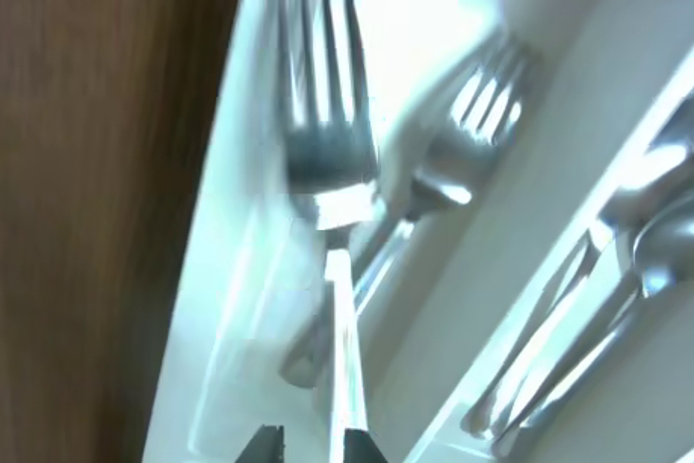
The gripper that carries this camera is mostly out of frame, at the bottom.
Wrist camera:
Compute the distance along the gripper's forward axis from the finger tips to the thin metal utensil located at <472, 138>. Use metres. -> Approx. 0.116 metres.
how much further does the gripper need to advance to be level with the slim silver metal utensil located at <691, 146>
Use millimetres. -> Approx. 96 millimetres.
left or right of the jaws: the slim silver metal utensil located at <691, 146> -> Right.
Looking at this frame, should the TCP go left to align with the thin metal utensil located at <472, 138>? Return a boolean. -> False
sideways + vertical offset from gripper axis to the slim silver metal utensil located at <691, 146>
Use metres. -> Right by 0.129 metres, up by 0.041 metres.
